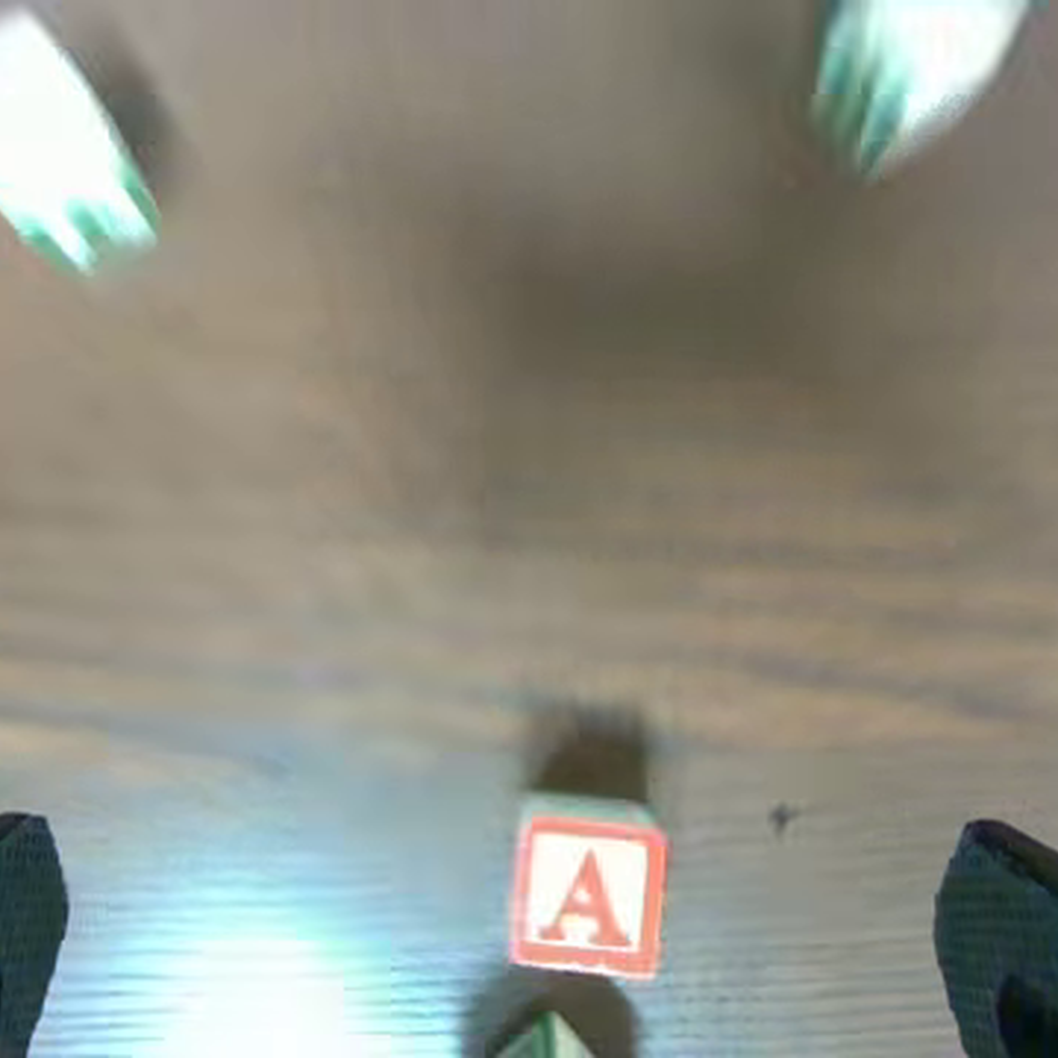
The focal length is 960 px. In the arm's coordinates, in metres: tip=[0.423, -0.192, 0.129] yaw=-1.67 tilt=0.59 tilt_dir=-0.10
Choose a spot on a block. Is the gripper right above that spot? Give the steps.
Block: at (592, 841)
Spot straight below the gripper: (485, 743)
Error right in the image ≈ 0.022 m
Error up in the image ≈ -0.018 m
Image right, in the arm's axes = (cos(yaw), sin(yaw)) = (cos(-1.67), sin(-1.67)) = (-0.099, -0.995)
Image up, in the arm's axes = (-sin(yaw), cos(yaw)) = (0.995, -0.099)
Move = error right * image right + error up * image up = 0.022 * (-0.099, -0.995) + (-0.018) * (0.995, -0.099) = (-0.020, -0.020) m
New position = tip + move = (0.423, -0.192) + (-0.020, -0.020) = (0.403, -0.212) m
Distance to move = sqrt((-0.020)^2 + (-0.020)^2) = 0.028 m
Lined up (within 0.02 m)? 0.028 >= 0.02, so no
